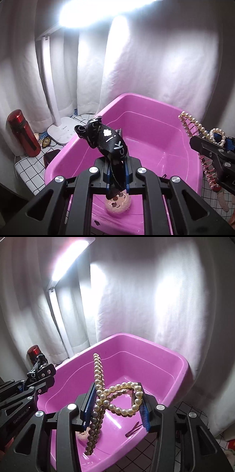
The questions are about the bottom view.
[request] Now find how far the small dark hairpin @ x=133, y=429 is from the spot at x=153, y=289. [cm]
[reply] ~41.6 centimeters
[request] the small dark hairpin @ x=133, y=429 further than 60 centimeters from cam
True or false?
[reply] false
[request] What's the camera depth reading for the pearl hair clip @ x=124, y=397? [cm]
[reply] ~37.7 centimeters
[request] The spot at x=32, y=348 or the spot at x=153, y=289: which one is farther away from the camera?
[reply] the spot at x=32, y=348
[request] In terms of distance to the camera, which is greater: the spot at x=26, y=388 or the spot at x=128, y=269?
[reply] the spot at x=128, y=269
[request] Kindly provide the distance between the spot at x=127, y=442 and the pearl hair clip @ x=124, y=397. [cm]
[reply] ~26.2 centimeters
